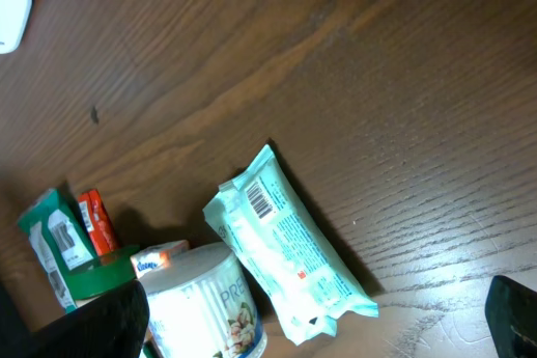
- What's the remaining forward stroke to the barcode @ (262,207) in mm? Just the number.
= 132
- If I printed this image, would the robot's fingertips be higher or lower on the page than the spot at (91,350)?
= higher
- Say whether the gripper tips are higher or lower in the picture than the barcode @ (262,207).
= lower
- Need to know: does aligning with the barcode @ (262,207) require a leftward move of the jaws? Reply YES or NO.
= YES
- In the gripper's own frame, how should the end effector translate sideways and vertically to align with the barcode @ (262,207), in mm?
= left by 34, down by 38
